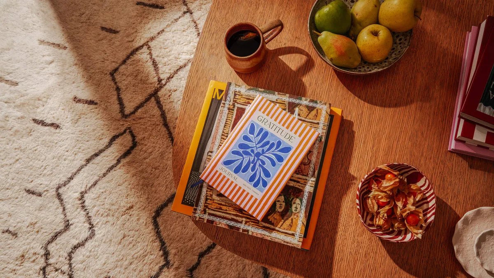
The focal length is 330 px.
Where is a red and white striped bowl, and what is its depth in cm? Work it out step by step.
Pixel: (422, 204)
Edge pixels: (363, 223), (430, 184)
Apparent span = sqrt((430 - 363)^2 + (223 - 184)^2) = 78 px
True span ≈ 14.7 cm
Distance = focal length * true span / apparent span = 330 * 14.7 / 78 = 62.2 cm
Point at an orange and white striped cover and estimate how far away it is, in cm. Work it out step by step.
Pixel: (259, 156)
Edge pixels: (229, 198), (289, 115)
Apparent span = sqrt((289 - 229)^2 + (198 - 115)^2) = 102 px
True span ≈ 20.8 cm
Distance = focal length * true span / apparent span = 330 * 20.8 / 102 = 67.3 cm
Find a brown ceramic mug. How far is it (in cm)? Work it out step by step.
Pixel: (261, 51)
Edge pixels: (231, 66), (276, 19)
Apparent span = sqrt((276 - 231)^2 + (66 - 19)^2) = 65 px
True span ≈ 13.0 cm
Distance = focal length * true span / apparent span = 330 * 13.0 / 65 = 66.0 cm
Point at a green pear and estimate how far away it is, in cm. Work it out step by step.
Pixel: (339, 49)
Edge pixels: (314, 31), (358, 64)
Apparent span = sqrt((358 - 314)^2 + (64 - 31)^2) = 55 px
True span ≈ 10.8 cm
Distance = focal length * true span / apparent span = 330 * 10.8 / 55 = 64.8 cm
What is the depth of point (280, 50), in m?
0.736
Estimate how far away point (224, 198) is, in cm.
68.0
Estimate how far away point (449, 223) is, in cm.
67.2
